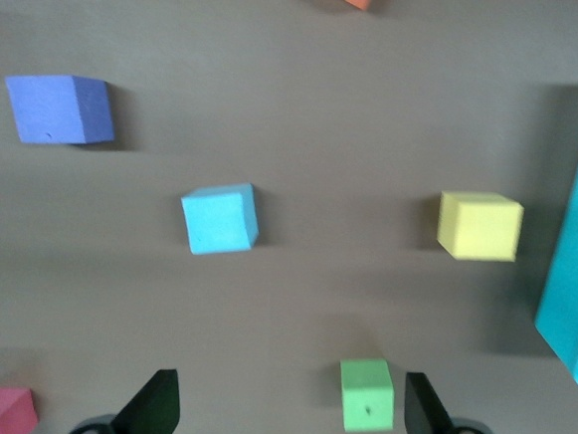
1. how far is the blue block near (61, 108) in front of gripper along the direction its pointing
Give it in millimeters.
218 mm
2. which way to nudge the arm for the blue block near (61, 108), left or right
left
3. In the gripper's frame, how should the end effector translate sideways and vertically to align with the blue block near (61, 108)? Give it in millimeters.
232 mm left and 160 mm up
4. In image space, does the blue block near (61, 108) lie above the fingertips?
yes
